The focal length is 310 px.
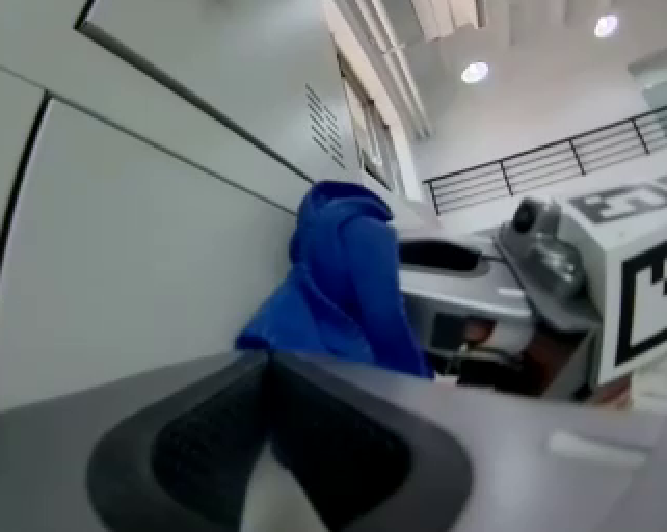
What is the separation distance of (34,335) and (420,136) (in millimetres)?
6793

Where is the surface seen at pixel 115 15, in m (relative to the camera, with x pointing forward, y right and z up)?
(0.073, -0.078, 0.091)

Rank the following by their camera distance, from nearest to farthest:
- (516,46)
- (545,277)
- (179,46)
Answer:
(179,46) < (545,277) < (516,46)

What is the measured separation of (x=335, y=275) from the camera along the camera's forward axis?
5.31 inches

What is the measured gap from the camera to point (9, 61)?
0.043 meters

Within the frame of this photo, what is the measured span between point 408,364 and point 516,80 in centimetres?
684.8

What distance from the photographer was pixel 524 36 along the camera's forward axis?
4258 millimetres

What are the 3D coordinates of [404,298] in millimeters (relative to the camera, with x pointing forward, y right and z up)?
(142, 31, -14)

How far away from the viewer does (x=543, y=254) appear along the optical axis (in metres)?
0.145

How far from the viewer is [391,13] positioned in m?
3.668

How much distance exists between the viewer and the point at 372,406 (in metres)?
0.078

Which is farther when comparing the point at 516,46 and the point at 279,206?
the point at 516,46

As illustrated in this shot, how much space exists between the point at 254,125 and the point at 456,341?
0.477 feet

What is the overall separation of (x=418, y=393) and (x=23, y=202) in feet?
0.364

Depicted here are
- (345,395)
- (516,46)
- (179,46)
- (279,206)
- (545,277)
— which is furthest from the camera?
(516,46)

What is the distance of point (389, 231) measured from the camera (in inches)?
5.47

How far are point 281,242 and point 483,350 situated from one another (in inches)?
4.35

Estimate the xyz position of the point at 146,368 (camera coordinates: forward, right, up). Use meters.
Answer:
(0.084, -0.054, -0.034)

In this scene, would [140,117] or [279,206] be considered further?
[279,206]

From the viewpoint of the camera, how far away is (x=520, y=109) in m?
5.079

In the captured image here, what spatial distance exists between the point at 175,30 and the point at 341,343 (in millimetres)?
157

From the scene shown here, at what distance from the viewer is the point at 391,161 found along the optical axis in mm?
5132

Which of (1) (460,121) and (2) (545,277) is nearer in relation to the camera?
(2) (545,277)
